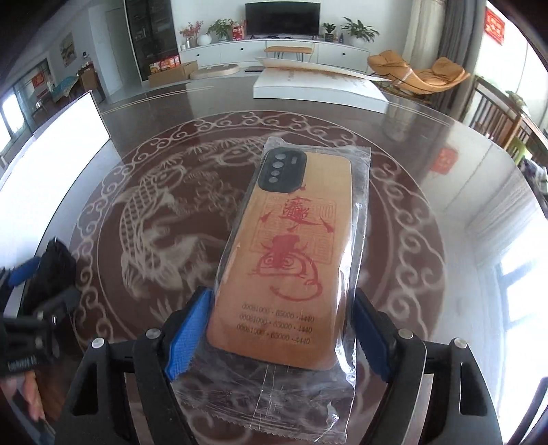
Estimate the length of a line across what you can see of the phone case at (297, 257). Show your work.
Physical size ≈ 6.3 cm
Endpoints: (231, 246), (350, 266)
Size in pixels = √((350 − 231)² + (266 − 246)²) = 121 px
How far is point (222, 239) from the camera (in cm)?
14.1
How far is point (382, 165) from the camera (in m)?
0.18
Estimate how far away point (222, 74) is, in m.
1.89
